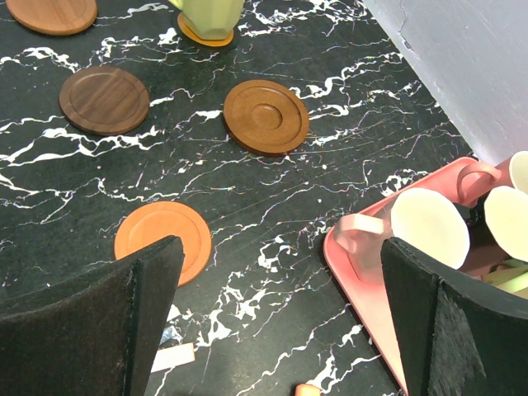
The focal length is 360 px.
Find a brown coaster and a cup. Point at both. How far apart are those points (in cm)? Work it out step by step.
Brown coaster: pixel (104, 96), depth ~ 39.2 cm
Cup: pixel (420, 219), depth ~ 32.8 cm
Gap in the image plane ~ 35.1 cm
Depth gap = 39.2 - 32.8 = 6.4 cm
Total distance = sqrt(gap in the image plane**2 + depth gap**2) = sqrt(35.1**2 + 6.4**2) = 35.7 cm
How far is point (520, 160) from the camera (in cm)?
42.6
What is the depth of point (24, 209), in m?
0.329
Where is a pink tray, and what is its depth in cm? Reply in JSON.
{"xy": [366, 294], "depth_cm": 40.1}
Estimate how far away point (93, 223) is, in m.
0.343
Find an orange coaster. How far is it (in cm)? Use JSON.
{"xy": [162, 219], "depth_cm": 35.9}
